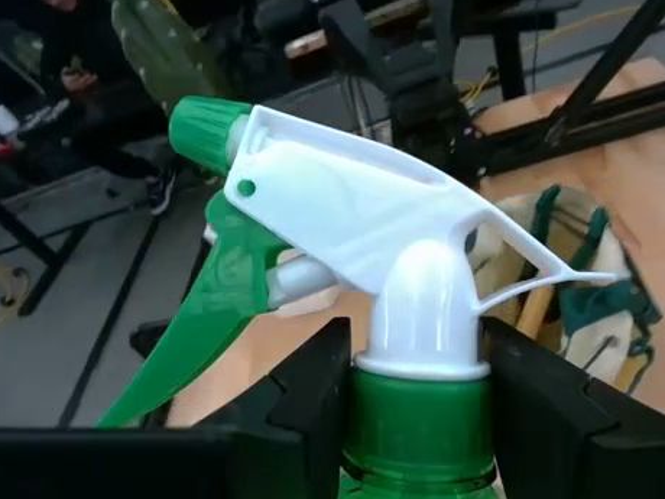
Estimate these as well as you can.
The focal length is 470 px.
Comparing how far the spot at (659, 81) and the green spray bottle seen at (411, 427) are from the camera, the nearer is the green spray bottle seen at (411, 427).
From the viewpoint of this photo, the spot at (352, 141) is 104 millimeters away.
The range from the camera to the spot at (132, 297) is 2245 millimeters.
